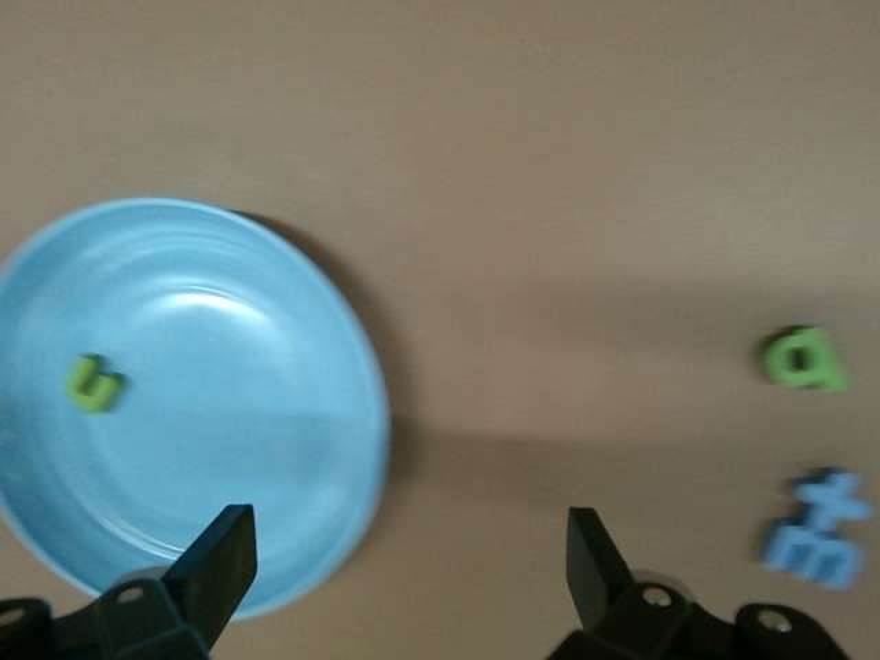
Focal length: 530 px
### Which half of the photo would a careless crop have to discard to lose the small green letter at <95, 385>, right or left?
left

### One statement says the blue plate at <274, 358> is right of the image centre; another says it is left. Which should be accepted, the second or the first?
the second

### From the viewpoint of someone looking back toward the camera, is the blue plate at <274, 358> on their left or right?
right

